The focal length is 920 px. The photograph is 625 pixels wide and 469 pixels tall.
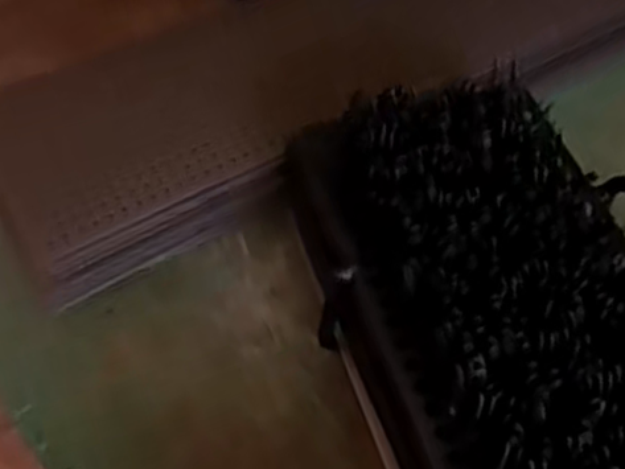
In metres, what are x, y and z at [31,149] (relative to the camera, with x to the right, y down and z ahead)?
(-0.163, -0.049, 0.545)

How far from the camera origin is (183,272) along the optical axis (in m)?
0.550

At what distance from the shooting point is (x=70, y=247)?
0.512m

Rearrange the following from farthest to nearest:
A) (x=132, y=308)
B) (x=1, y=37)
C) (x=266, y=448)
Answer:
(x=1, y=37) > (x=132, y=308) > (x=266, y=448)

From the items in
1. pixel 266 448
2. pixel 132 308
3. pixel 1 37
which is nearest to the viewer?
pixel 266 448

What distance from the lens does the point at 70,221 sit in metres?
0.528

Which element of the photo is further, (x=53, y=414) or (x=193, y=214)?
(x=193, y=214)

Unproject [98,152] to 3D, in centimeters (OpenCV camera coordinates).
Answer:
(-12.7, -4.9, 55.4)

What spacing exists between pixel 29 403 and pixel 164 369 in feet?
0.231

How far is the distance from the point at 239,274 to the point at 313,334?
0.207ft

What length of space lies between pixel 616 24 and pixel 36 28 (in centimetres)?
122.3

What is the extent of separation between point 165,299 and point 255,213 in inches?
2.90

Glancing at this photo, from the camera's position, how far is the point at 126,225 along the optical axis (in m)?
0.523

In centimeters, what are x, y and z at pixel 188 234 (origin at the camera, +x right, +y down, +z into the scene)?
(-7.3, 0.0, 55.0)

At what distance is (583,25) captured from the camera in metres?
0.658

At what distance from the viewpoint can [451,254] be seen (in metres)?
0.428

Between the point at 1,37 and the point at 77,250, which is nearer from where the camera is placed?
the point at 77,250

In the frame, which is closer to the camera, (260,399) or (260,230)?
(260,399)

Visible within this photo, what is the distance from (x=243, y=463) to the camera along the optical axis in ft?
1.552

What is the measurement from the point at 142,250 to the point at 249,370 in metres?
0.094

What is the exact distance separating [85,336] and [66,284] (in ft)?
0.099

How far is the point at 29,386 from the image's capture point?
501 mm

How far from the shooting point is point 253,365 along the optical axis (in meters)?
0.512
